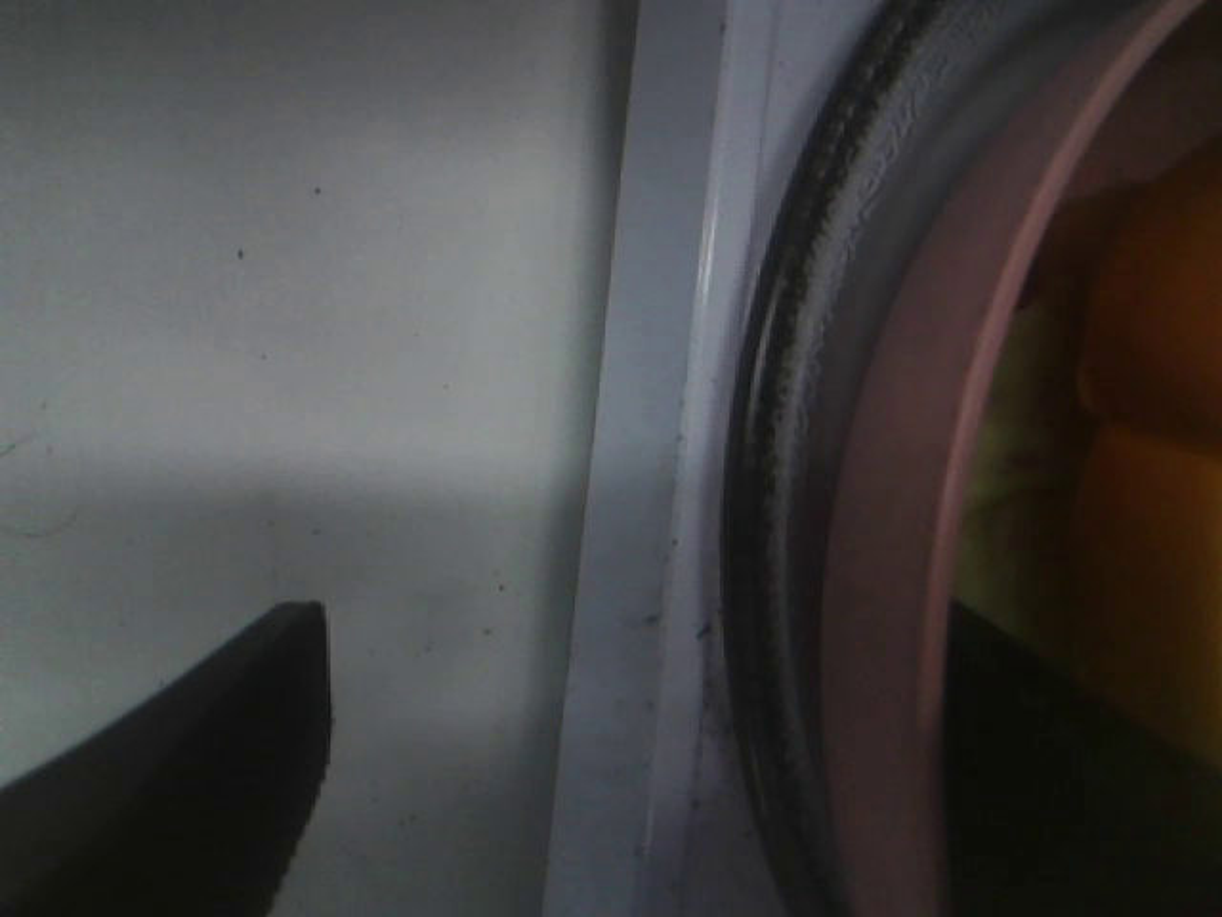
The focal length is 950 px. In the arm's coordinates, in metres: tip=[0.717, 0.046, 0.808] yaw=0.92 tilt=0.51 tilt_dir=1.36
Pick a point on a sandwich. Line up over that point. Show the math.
Sandwich: pixel (1148, 383)
Spot straight below the gripper: (452, 544)
Offset right in the image: about 0.069 m
Offset up in the image: about 0.036 m
Image right, in the arm's axes = (cos(yaw), sin(yaw)) = (cos(0.92), sin(0.92)) = (0.606, 0.796)
Image up, in the arm's axes = (-sin(yaw), cos(yaw)) = (-0.796, 0.606)
Move = offset right * image right + offset up * image up = 0.069 * (0.606, 0.796) + 0.036 * (-0.796, 0.606) = (0.013, 0.077) m
Goal = tip + move = (0.717, 0.046) + (0.013, 0.077) = (0.730, 0.123) m
Length of the move = sqrt(0.013^2 + 0.077^2) = 0.078 m
Lined up before moving (within 0.02 m)? 0.078 >= 0.02, so no
